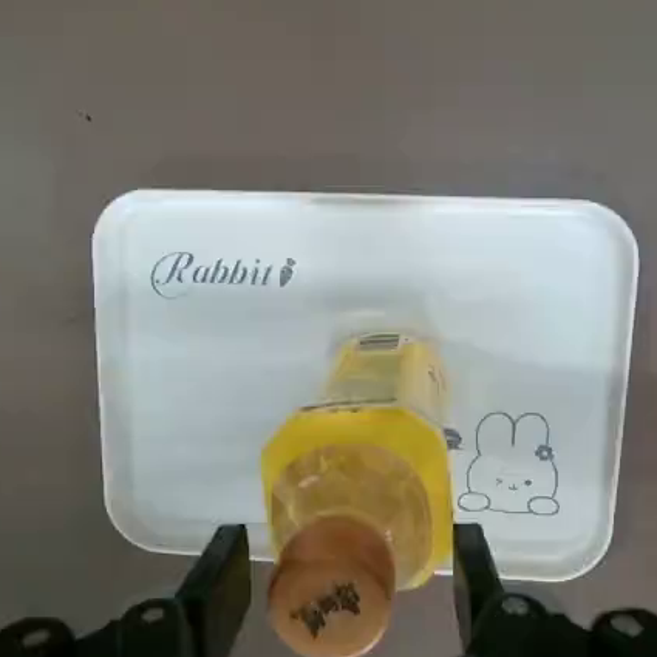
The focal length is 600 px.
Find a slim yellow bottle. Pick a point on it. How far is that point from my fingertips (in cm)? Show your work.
Where the fingertips would meet: at (354, 544), depth ≈ 15.6 cm
Slim yellow bottle: at (356, 472), depth ≈ 16.6 cm
Ahead = object depth - fingertip depth = 16.6 - 15.6 = 1.0 cm
Right of the fingertips ≈ 0.0 cm
Down from the fingertips ≈ -1.7 cm
Distance = √(ahead² + right² + down²) = √(1.0² + 0.0² + (-1.7)²) = 2.0 cm
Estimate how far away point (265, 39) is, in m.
0.328
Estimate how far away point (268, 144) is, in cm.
33.6
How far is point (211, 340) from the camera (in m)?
0.355
